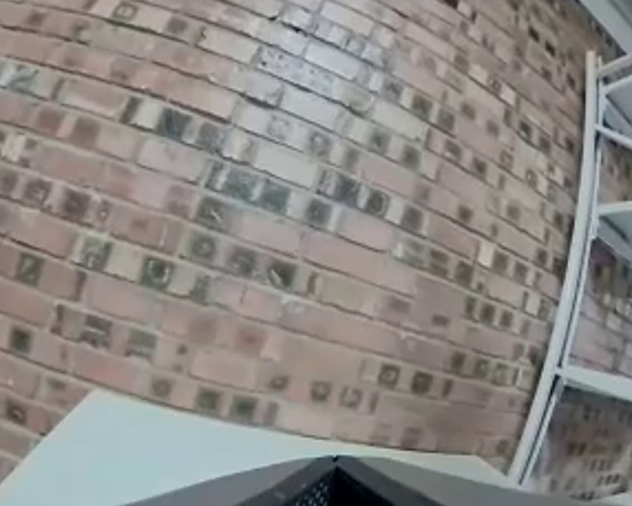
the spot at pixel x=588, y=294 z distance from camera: 0.809 meters
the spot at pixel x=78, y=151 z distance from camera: 0.496 meters
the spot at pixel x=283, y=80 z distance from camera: 0.596 meters
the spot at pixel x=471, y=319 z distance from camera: 0.669 meters
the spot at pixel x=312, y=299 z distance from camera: 0.582 meters
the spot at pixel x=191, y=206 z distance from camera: 0.540 meters
